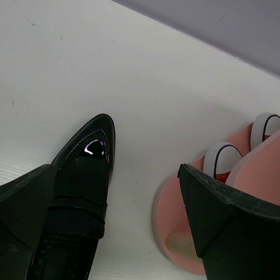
The axial distance from the jaws to the black loafer located at (83, 193) is 51 millimeters.
The lateral shift required before the jaws line up with the black loafer located at (83, 193) is 46 millimeters to the left.
